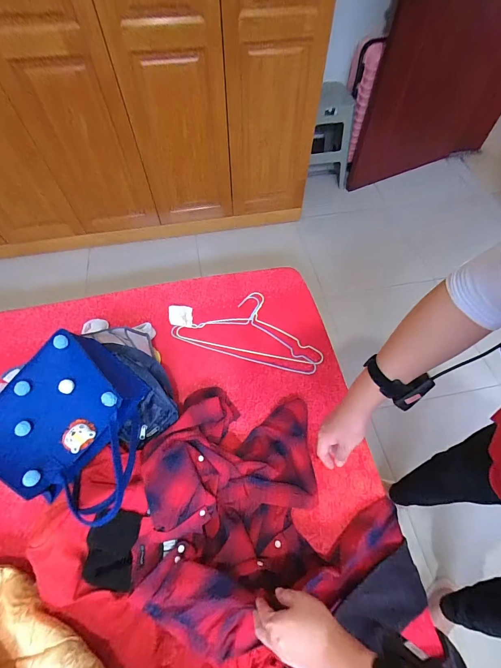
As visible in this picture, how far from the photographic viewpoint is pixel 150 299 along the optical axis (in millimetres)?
1047

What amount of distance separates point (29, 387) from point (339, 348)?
1.268 metres

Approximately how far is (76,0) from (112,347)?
3.535 ft

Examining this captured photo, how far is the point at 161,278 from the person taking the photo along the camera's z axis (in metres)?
1.915

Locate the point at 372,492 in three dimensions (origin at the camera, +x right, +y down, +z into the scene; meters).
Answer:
(0.286, 0.370, 0.744)

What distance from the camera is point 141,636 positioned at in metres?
0.574

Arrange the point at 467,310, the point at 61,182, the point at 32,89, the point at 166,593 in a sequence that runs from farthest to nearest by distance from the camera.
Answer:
1. the point at 61,182
2. the point at 32,89
3. the point at 166,593
4. the point at 467,310

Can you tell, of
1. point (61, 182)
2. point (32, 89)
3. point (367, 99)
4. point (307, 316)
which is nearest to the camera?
point (307, 316)

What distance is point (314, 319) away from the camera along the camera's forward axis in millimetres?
1005

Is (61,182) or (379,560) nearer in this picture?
(379,560)

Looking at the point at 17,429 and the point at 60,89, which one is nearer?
the point at 17,429

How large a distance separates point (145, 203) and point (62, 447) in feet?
4.657

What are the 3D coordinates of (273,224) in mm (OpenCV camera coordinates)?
(150, -703, 2045)

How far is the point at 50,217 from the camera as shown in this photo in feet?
5.448

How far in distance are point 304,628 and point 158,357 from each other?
0.684 metres

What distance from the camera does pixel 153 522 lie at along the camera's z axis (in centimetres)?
63.2

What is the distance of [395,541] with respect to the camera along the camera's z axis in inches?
27.01

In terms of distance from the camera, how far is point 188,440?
72.4 cm

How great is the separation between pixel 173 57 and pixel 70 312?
110.1 centimetres

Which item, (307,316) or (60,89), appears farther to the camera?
(60,89)

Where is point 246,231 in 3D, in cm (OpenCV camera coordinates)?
(-2.7, -64.7, 200.1)

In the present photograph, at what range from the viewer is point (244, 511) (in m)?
0.694

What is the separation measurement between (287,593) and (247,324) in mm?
666
